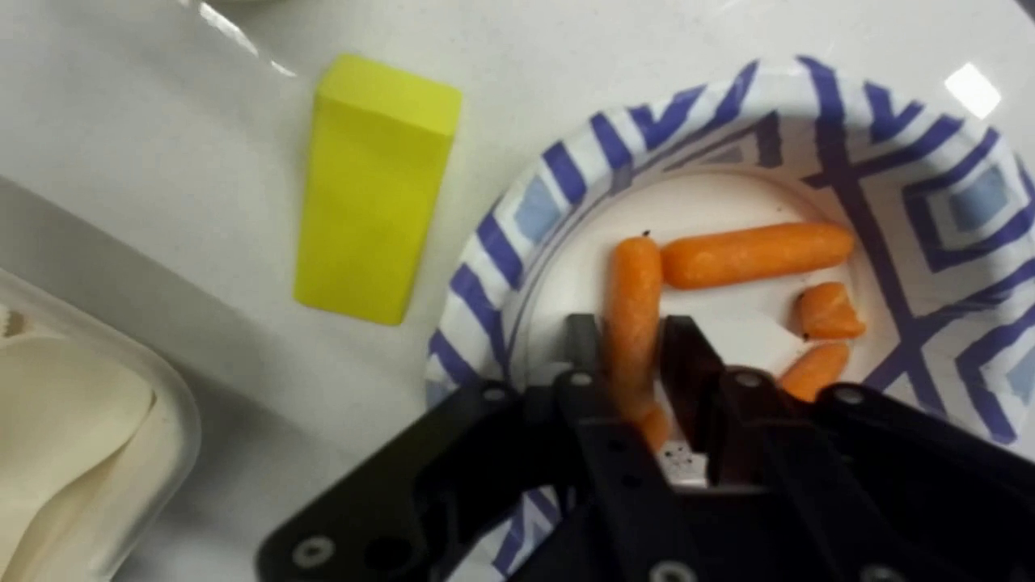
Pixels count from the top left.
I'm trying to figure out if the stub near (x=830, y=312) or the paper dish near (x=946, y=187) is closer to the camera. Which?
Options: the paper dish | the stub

the paper dish

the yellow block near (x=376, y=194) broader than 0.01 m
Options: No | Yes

Yes

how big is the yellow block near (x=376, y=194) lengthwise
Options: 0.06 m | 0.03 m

0.06 m

